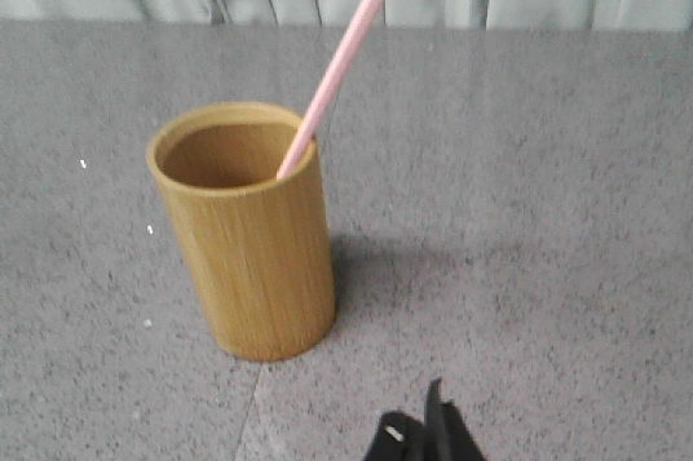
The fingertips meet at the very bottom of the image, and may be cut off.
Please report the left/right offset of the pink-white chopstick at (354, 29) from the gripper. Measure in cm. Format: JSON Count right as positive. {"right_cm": -2.7}
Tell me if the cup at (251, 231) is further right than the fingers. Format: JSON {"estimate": false}
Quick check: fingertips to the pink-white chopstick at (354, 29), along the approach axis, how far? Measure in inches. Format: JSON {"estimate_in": 7.5}
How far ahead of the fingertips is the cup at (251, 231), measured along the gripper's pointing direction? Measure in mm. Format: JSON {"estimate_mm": 196}
